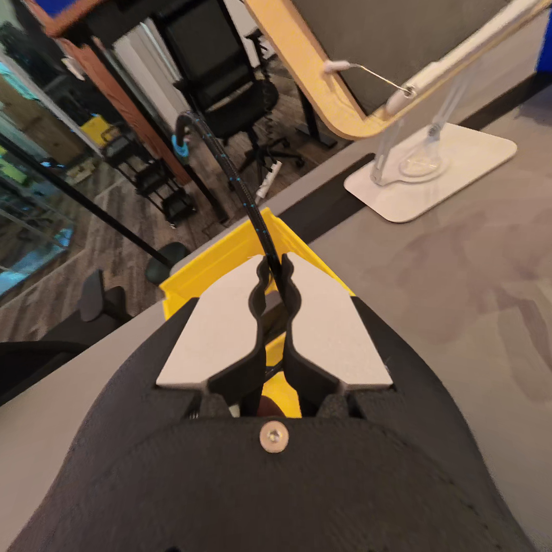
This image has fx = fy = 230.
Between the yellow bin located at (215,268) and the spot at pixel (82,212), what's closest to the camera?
The yellow bin located at (215,268)
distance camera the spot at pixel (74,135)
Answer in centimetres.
424.8 centimetres
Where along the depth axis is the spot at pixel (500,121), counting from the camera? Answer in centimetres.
40.3 centimetres
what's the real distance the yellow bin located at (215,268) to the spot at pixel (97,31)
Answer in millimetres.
1317 millimetres
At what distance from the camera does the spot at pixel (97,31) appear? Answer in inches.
37.7 inches
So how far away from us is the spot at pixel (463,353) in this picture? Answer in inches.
10.1 inches
